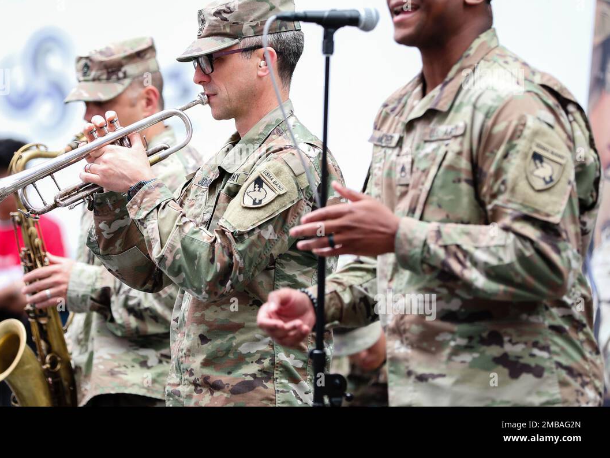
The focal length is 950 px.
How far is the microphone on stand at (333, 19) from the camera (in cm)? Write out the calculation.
Edge pixels: (275, 19), (379, 19)
Physical span ≈ 33.5 cm
Span in the image = 379 - 275 = 104 px
Depth = focal length * physical span / span in the image = 950 * 33.5 / 104 = 306.0 cm
